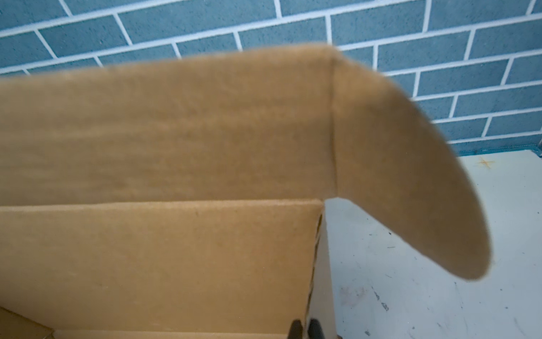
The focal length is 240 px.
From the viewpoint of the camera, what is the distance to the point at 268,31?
35.3cm

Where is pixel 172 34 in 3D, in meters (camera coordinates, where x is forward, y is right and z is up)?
(0.378, -0.133, 0.173)

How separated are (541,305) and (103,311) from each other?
0.391 metres

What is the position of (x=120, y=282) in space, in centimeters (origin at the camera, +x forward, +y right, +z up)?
(16.3, -9.5, -6.8)

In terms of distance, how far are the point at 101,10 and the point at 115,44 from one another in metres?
0.038

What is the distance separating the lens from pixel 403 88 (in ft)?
1.184

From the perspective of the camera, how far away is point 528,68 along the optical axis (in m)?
0.317

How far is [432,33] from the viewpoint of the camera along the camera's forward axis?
1.041ft

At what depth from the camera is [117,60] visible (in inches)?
16.32

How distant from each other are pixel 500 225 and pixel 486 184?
0.240ft

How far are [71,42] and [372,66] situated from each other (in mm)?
438

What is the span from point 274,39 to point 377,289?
331 mm

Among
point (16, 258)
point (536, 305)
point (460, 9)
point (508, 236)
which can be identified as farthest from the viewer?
point (460, 9)

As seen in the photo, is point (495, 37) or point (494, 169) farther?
point (494, 169)

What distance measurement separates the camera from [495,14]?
293 mm

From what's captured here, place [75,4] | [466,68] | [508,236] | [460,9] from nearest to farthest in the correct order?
[508,236] → [460,9] → [466,68] → [75,4]

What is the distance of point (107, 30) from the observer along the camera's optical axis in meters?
0.391

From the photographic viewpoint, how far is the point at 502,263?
9.09 inches

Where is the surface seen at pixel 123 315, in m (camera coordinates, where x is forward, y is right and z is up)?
(0.196, -0.114, -0.107)

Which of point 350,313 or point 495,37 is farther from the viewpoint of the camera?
point 495,37

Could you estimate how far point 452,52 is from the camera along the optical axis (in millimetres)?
324

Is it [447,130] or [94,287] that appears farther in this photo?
[447,130]

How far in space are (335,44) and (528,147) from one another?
376 mm
